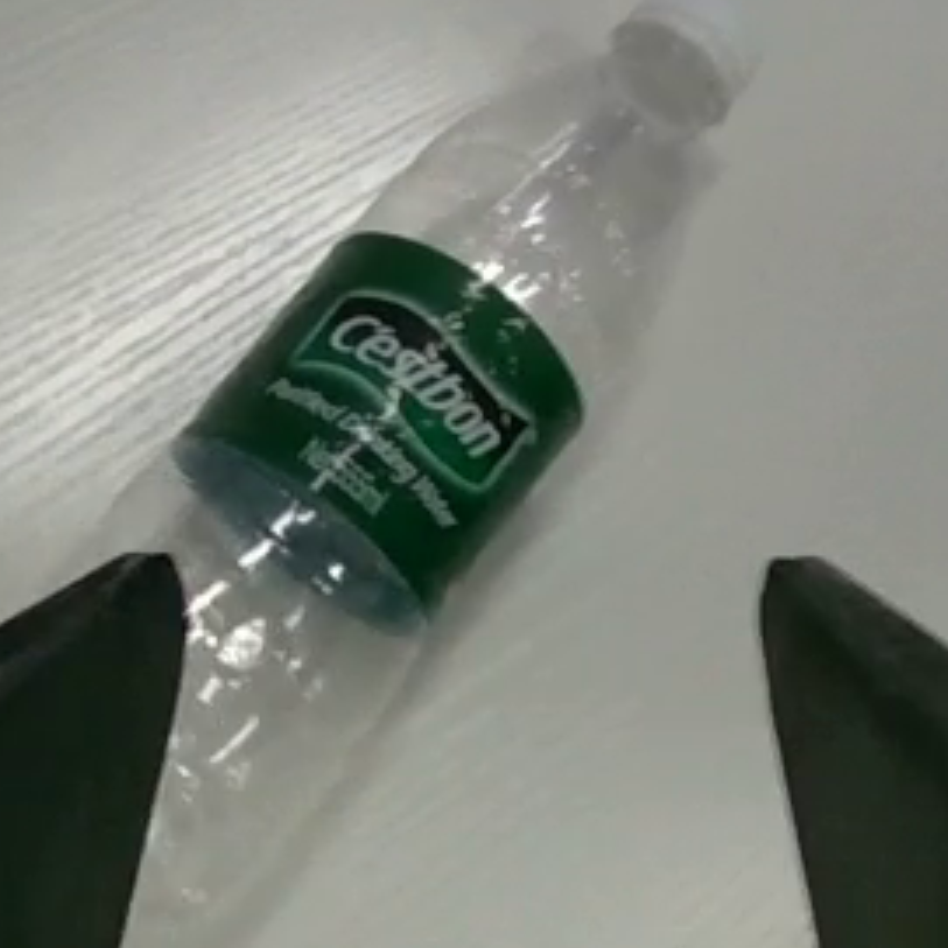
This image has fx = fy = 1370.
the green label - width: 56 millimetres.
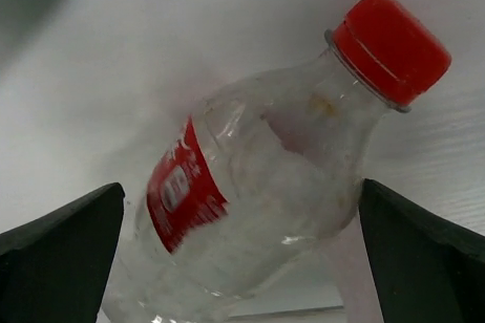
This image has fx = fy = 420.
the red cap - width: 32 millimetres.
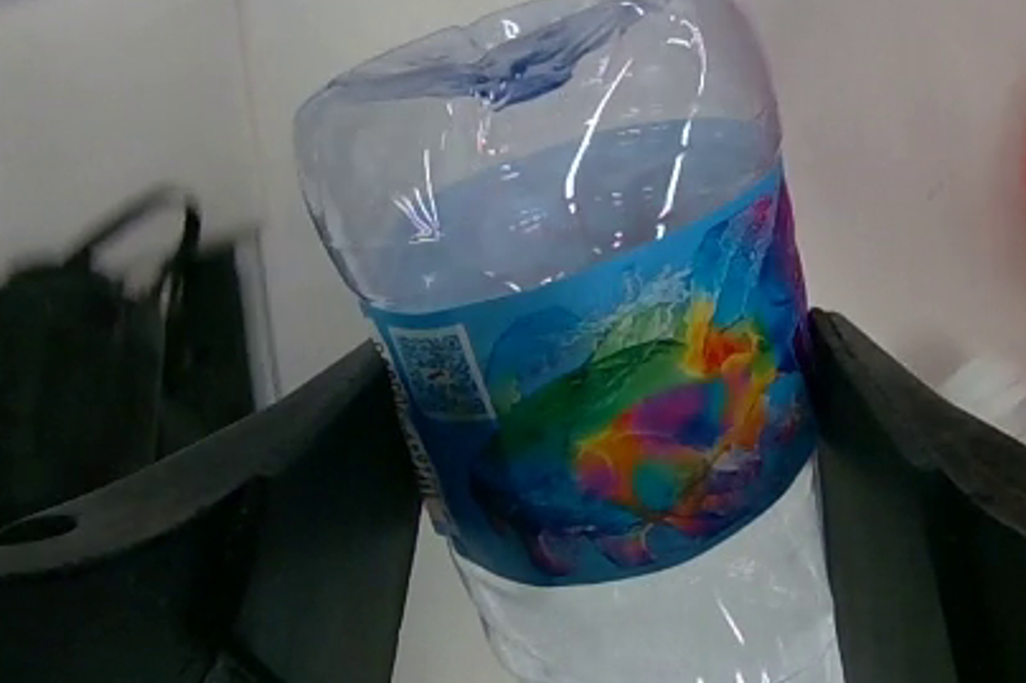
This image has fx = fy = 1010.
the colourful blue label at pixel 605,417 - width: 49 millimetres.
